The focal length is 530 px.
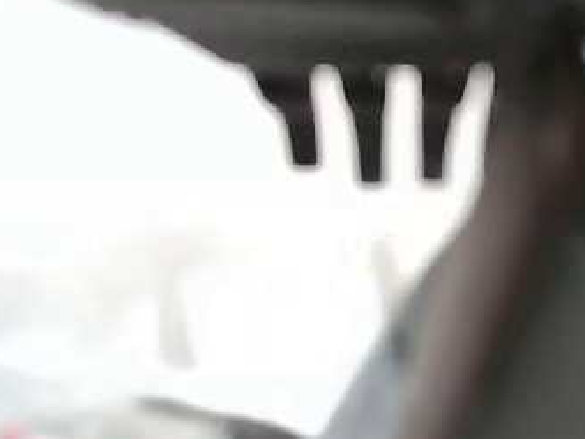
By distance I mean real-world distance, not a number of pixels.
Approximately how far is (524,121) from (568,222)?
1.3cm

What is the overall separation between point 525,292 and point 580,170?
0.016 meters

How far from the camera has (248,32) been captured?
63 millimetres

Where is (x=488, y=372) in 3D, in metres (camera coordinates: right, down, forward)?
(0.025, 0.020, 0.064)

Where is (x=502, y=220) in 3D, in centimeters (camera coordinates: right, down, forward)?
(2.4, 0.0, 5.8)

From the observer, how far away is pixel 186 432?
279 mm

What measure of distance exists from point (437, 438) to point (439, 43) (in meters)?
0.059

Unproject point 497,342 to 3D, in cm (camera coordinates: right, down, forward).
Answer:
(2.5, 1.5, 6.1)

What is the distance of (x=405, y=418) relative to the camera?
0.305ft

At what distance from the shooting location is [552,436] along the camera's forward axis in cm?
6.2

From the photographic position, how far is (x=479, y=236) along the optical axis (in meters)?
0.064

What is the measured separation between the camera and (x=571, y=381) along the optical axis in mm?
55

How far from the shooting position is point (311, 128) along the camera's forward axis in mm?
154

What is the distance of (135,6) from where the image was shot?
5.8 cm

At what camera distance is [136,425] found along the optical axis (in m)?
0.254
